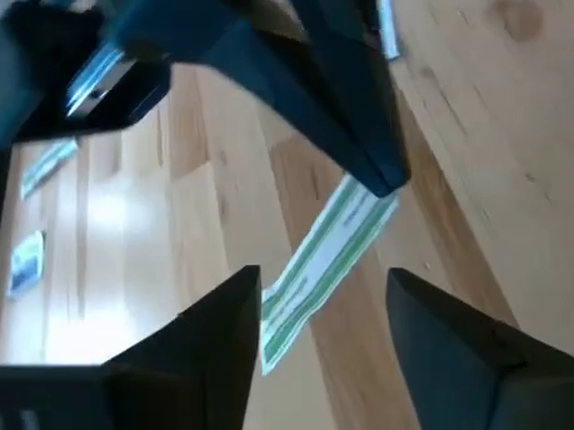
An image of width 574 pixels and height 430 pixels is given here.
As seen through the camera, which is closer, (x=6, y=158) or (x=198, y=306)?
(x=198, y=306)

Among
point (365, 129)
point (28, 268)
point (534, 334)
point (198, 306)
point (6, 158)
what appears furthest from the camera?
point (6, 158)

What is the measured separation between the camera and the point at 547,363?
59mm

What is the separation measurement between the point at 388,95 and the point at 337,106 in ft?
0.044

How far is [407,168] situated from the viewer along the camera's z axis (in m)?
0.108

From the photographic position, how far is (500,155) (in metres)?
0.184

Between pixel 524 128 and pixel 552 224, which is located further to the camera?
pixel 524 128

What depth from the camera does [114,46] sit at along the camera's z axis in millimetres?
109

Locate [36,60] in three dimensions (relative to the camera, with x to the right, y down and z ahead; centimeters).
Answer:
(-7.1, -4.4, 11.6)

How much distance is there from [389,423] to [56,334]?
26.4cm

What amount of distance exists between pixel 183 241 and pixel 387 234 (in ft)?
0.465

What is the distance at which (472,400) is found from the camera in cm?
6.6

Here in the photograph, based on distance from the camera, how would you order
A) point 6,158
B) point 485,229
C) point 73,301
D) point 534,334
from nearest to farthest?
point 534,334 < point 485,229 < point 73,301 < point 6,158

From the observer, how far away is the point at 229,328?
7.0 centimetres

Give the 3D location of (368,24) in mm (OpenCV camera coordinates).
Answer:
(21, -49, 103)

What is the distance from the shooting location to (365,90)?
0.329ft

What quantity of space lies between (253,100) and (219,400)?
0.828ft

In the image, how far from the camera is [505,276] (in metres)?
0.165

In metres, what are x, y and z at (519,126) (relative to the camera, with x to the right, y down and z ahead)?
(0.108, -0.041, 0.184)

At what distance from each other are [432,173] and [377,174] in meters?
0.104

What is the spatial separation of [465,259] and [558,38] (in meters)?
0.117

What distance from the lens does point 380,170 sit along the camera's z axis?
0.351 ft

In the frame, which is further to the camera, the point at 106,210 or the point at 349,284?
the point at 106,210
